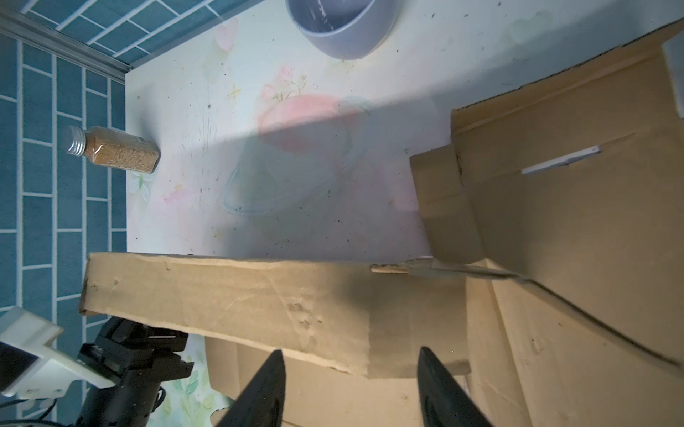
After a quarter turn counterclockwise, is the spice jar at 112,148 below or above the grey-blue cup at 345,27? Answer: below
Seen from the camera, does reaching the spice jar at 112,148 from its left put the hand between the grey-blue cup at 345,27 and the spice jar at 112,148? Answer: no
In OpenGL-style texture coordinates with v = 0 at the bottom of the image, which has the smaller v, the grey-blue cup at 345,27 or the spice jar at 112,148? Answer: the spice jar
